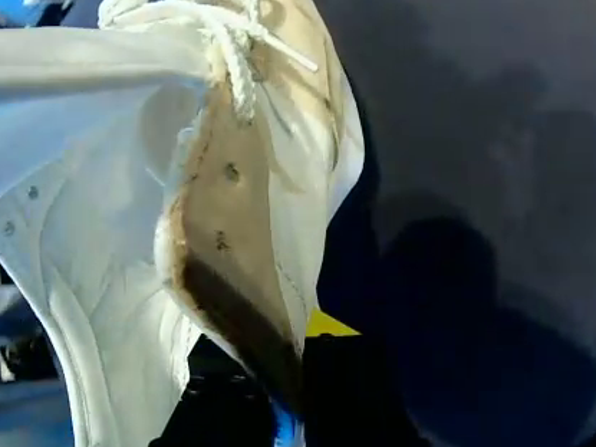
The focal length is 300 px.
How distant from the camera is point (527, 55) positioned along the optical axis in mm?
149

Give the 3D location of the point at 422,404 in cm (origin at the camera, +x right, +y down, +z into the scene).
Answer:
(8.4, 12.5, 16.6)

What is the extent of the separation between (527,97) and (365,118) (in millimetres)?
122

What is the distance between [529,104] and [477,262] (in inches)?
4.52

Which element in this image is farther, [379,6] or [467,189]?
[379,6]

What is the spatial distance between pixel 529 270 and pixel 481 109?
0.360ft

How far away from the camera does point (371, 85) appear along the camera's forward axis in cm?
19.2

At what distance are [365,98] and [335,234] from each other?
96 mm

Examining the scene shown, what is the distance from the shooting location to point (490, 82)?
0.530ft

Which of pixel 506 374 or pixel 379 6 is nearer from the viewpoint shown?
pixel 506 374

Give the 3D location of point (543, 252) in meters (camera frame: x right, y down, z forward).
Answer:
(0.157, 0.023, 0.146)

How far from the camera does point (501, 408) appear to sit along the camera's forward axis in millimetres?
145

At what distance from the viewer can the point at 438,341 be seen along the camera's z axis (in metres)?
0.168

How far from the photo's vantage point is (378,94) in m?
0.190

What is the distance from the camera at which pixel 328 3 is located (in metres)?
0.206

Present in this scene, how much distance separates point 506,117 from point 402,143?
7.8 centimetres

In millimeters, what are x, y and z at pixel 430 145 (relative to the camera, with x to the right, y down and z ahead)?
(85, -48, 177)

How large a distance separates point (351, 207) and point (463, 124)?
0.308 feet

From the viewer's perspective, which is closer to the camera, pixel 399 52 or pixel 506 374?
pixel 506 374

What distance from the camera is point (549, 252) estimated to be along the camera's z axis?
14.5 centimetres

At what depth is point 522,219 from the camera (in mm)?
153
